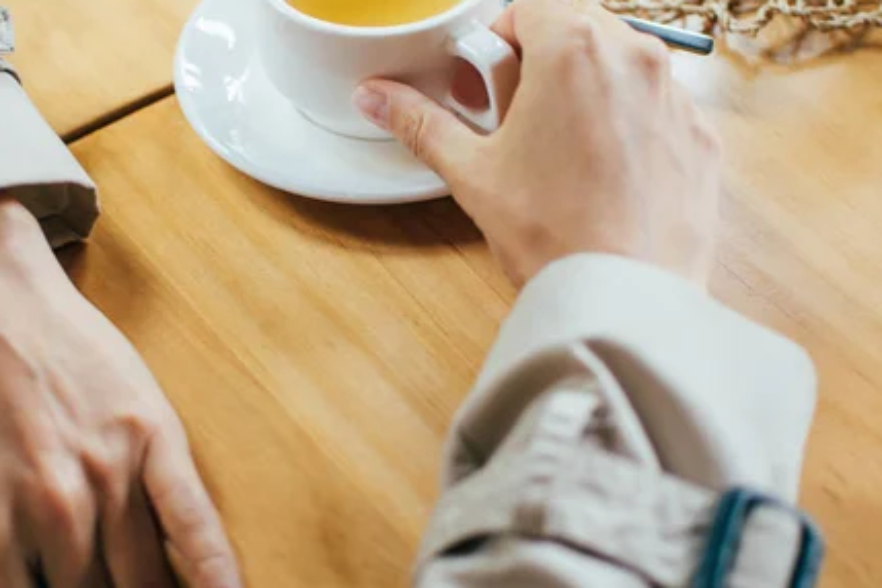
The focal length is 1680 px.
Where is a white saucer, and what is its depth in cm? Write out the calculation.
Pixel: (276, 122)
Edges: (181, 40), (420, 200)
Size in the image = sqrt((420 - 181)^2 + (200 - 40)^2) = 288 px
Actual size ≈ 10.4 cm
Distance = focal length * actual size / size in the image = 1680 * 10.4 / 288 = 60.7 cm
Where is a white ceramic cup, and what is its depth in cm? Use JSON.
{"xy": [381, 50], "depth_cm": 56.4}
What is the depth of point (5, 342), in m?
0.535
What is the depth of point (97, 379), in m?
0.533
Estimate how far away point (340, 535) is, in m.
0.510
